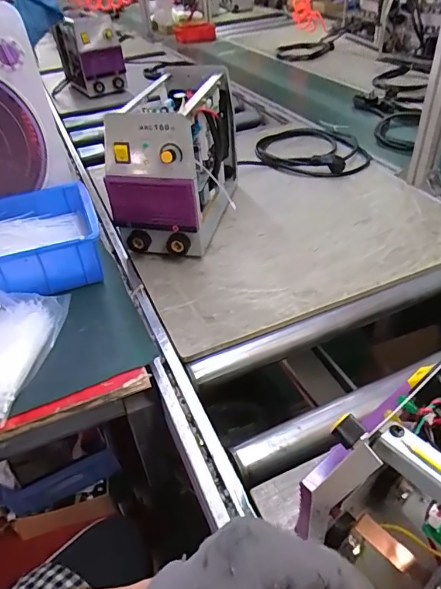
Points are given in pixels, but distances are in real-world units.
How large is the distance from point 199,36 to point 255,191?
1.942m

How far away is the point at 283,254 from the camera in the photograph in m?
0.750

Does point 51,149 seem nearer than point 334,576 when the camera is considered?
No

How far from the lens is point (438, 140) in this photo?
0.849 m

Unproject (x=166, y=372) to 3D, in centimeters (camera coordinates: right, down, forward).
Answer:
(-7.4, 10.6, 59.9)

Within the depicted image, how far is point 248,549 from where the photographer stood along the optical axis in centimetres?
24.8

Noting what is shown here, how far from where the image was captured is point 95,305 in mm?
655

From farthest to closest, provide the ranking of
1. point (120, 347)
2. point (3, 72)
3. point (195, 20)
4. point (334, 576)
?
point (195, 20), point (3, 72), point (120, 347), point (334, 576)

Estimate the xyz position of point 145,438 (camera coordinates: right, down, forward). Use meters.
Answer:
(-0.107, 0.206, 0.627)

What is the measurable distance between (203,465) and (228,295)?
0.937ft

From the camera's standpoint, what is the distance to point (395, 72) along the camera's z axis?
60.13 inches

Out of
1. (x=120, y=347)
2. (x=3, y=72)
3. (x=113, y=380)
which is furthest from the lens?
(x=3, y=72)

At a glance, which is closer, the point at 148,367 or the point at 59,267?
the point at 148,367

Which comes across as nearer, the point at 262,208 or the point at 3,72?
the point at 3,72

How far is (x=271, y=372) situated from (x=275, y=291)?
0.451 metres

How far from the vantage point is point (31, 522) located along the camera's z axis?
776mm

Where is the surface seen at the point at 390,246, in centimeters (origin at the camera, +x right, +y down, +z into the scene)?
(29.1, -8.2, 75.3)

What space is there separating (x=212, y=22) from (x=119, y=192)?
230.0cm

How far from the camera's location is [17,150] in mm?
772

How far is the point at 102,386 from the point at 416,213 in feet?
2.132

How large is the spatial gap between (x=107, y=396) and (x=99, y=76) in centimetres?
135.6

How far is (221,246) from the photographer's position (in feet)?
2.623

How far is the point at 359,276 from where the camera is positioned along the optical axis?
0.706 meters
